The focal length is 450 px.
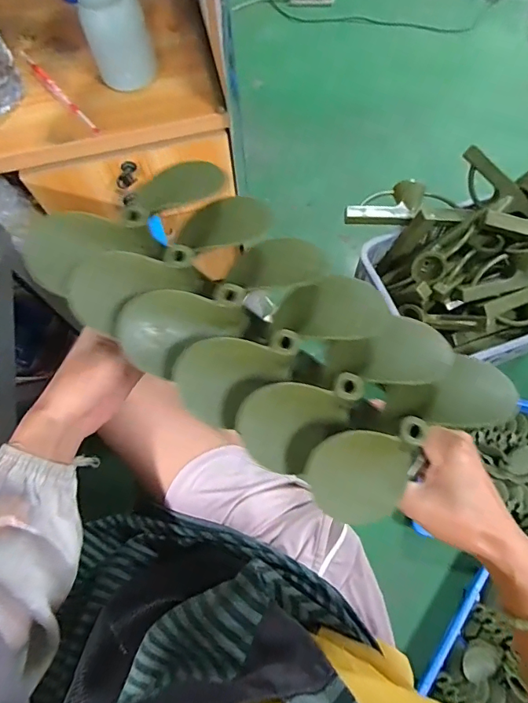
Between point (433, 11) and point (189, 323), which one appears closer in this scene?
point (189, 323)

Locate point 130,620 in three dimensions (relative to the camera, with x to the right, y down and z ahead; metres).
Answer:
(-0.136, 0.273, 0.458)

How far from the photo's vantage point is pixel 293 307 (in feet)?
1.11

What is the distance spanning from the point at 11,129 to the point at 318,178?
1089mm

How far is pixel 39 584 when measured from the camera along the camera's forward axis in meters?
0.35

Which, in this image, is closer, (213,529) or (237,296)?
(237,296)

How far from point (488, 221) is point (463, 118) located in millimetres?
1006

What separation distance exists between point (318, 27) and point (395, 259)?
131.7 cm

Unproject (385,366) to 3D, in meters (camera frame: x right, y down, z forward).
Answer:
(0.088, 0.011, 0.323)

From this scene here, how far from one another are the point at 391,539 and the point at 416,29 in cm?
192.6

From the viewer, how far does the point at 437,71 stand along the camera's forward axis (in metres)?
1.80

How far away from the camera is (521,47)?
168.2 cm

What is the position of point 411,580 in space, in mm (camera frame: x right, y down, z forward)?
(347, 538, 1056)

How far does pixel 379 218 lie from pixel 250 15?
130.2 centimetres

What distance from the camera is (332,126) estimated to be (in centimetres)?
178.6

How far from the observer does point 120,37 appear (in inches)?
22.62

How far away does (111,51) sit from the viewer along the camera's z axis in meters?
0.58

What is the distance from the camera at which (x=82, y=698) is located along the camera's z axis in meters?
0.43

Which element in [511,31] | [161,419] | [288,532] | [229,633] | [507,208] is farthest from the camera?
[511,31]

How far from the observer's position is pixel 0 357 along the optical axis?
556 mm

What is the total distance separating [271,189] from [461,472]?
1.26 m

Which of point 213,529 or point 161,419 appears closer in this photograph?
point 213,529

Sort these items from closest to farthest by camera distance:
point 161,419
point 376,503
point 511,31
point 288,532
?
point 376,503
point 288,532
point 161,419
point 511,31
